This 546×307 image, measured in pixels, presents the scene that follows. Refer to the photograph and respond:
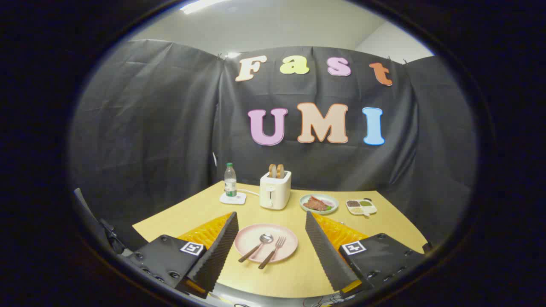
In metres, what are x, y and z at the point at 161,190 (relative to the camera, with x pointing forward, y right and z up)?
(0.672, -0.763, -0.237)

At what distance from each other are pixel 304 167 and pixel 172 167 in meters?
0.923

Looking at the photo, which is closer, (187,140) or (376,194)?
(376,194)

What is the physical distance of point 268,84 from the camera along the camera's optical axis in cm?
94.2

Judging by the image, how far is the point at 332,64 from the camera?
790mm

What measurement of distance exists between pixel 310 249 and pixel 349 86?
1.139 m

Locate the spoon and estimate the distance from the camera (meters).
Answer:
(258, 245), 0.350 meters

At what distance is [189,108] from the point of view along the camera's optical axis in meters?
0.812

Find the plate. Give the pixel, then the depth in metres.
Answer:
(286, 251), 0.332 metres

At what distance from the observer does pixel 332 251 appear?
0.065 meters

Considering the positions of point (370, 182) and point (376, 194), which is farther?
point (370, 182)

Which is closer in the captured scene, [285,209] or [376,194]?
[285,209]

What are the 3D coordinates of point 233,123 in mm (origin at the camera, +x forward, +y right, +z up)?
(1046, -333, 328)

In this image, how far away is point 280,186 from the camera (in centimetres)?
59.0

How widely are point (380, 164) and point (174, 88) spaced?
63.35 inches

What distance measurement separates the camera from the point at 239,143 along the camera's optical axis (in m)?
1.062

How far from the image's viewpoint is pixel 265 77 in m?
0.939

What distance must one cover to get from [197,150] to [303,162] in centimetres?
79.2

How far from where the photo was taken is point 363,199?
628mm
